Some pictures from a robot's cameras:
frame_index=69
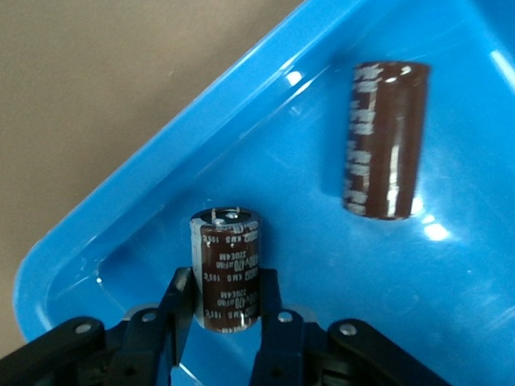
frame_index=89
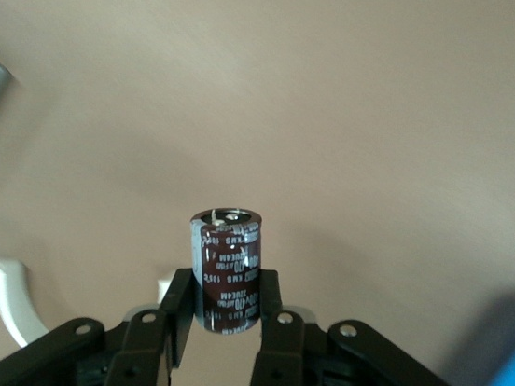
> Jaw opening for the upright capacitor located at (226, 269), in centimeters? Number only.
2.8
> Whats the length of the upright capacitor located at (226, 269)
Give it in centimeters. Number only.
5.2
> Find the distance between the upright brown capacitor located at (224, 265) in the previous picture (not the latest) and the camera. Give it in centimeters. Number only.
14.2
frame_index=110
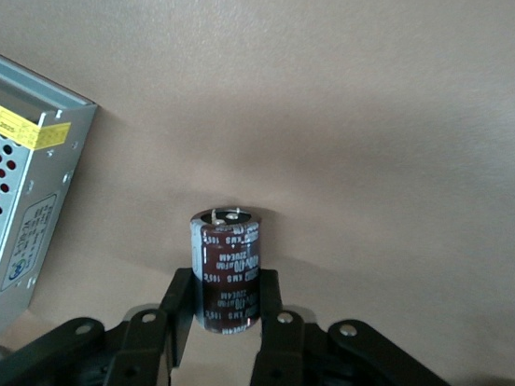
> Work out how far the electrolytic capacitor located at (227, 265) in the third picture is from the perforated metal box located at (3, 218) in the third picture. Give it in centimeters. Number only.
9.5
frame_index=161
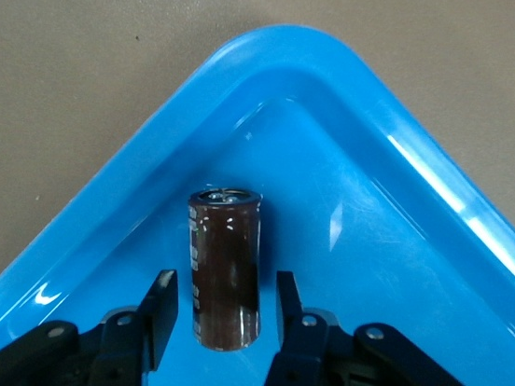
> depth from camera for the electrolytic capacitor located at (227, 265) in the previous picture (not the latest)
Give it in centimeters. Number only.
14.2
